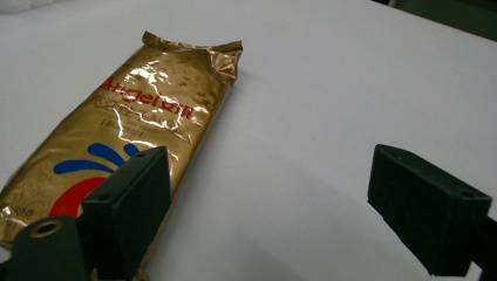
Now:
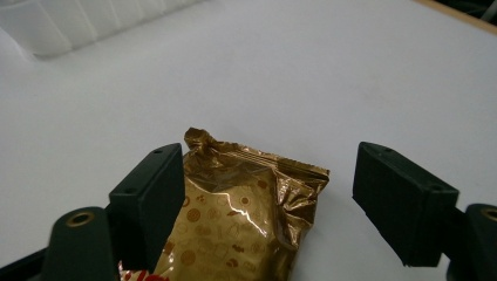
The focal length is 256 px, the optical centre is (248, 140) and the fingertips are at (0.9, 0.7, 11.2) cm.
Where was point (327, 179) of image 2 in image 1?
[241, 48]
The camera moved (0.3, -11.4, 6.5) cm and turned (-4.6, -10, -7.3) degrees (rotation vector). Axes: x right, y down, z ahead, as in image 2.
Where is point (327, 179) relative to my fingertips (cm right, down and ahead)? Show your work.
Same point in image 1: (241, 48)
Lens distortion: small
Corrected for the turn = (241, 48) rotated by (4.6, 10, 7.3) degrees = (300, 25)
Shift in y = 25 - 179 = -154 px
Pixels from centre = 25 - 140 = -115 px
Depth = (focal length * move down - pixels from centre * move ahead) / shift = (256 * (-11.4) - (-115) * 6.5) / (-154) = (-2918.4 - (-747.5)) / (-154) = -2170.9 / (-154) = 14.1 cm
Right of the camera = (x - centre x) * depth / focal length = (327 - 248) * 14.1 / 256 = 4.4 cm
Down from the camera = (y - centre y) * depth / focal length = (179 - 140) * 14.1 / 256 = 2.1 cm
From the fingertips = (right, down, depth) - fingertips = (4.4, 2.1, 14.1) - (0.9, 0.7, 11.2) = (3.5, 1.4, 2.9) cm
Between the fingers? no
